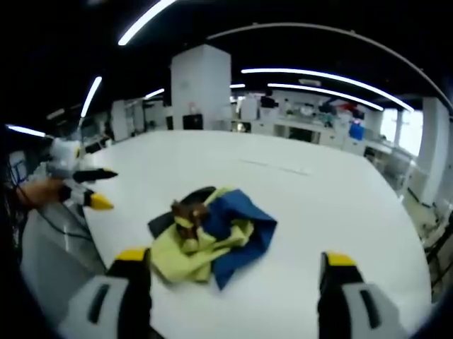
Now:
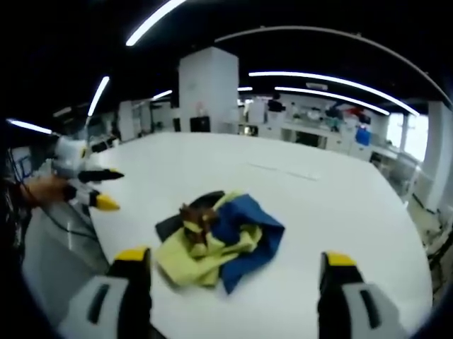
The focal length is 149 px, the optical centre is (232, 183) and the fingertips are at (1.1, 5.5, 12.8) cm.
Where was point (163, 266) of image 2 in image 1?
[155, 263]
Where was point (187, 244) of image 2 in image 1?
[179, 240]
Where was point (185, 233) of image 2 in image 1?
[176, 229]
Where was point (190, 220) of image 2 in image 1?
[180, 216]
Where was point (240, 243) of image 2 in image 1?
[231, 237]
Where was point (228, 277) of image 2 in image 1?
[220, 272]
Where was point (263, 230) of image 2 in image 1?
[255, 225]
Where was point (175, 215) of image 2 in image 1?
[167, 212]
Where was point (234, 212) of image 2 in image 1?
[225, 208]
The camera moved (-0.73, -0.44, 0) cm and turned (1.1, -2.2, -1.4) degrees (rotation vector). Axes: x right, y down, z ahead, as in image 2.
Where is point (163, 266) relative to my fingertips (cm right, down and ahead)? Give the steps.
Same point in image 1: (155, 263)
Lens distortion: too large to triangulate
Estimated depth ≈ 17.3 cm
Right of the camera ≈ -10.0 cm
Down from the camera ≈ 12.0 cm
Offset = (right, down, depth) - fingertips = (-10.0, 12.0, 17.3) - (1.1, 5.5, 12.8) = (-11.1, 6.5, 4.5) cm
If I closed now, would that point be between the fingertips? no
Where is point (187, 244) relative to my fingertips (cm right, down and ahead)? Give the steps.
Same point in image 1: (179, 240)
Lens distortion: small
With the camera's turn undone = (179, 240) rotated by (-1.1, 2.2, 1.4) degrees = (184, 241)
Shift in x = 184 - 187 = -3 px, too small to triangulate
Estimated depth ≈ 22.2 cm
Right of the camera ≈ -7.3 cm
Down from the camera ≈ 10.1 cm
Offset = (right, down, depth) - fingertips = (-7.3, 10.1, 22.2) - (1.1, 5.5, 12.8) = (-8.4, 4.6, 9.4) cm
If I closed now, would that point be between the fingertips? no
